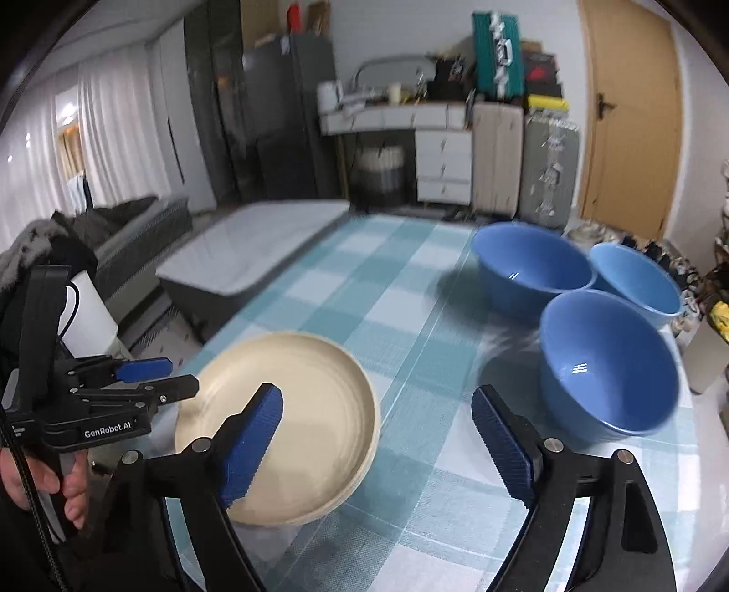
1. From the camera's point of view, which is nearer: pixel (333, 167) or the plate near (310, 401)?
Going with the plate near (310, 401).
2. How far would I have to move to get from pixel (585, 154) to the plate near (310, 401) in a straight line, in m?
The distance is about 2.312 metres.
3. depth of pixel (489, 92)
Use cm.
Maybe 111.5 centimetres.
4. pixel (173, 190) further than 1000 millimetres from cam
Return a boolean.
True
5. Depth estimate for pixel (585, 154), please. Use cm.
Its depth is about 136.0 centimetres.
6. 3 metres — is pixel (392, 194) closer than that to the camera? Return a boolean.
True
